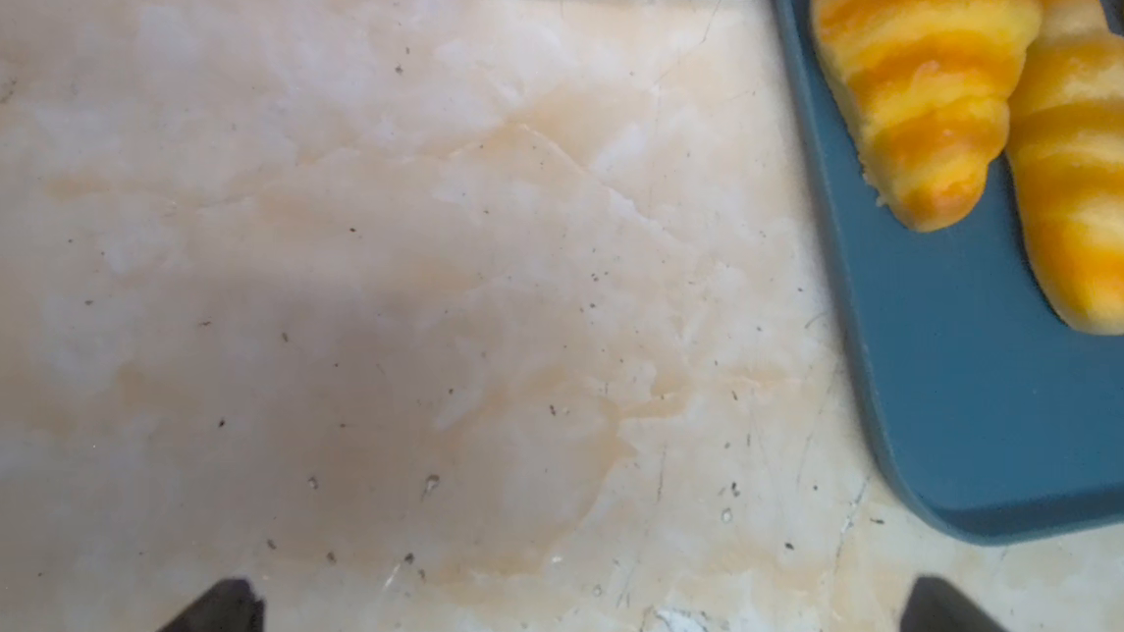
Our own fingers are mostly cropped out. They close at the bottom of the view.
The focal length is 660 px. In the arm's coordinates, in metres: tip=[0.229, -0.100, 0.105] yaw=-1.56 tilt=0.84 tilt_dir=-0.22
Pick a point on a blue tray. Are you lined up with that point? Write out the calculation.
Blue tray: at (1040, 428)
Going straight down, the gripper lands at: (483, 565)
Gap right in the image ≈ 0.198 m
Gap up in the image ≈ 0.038 m
Image right, in the arm's axes = (cos(yaw), sin(yaw)) = (cos(-1.56), sin(-1.56)) = (0.011, -1.000)
Image up, in the arm's axes = (-sin(yaw), cos(yaw)) = (1.000, 0.011)
Move = gap right × image right + gap up × image up = 0.198 × (0.011, -1.000) + 0.038 × (1.000, 0.011) = (0.040, -0.198) m
New position = tip + move = (0.229, -0.100) + (0.040, -0.198) = (0.269, -0.298) m
Distance to move = √(0.040² + (-0.198)²) = 0.202 m
Lined up (within 0.02 m)? 0.202 ≥ 0.02, so no
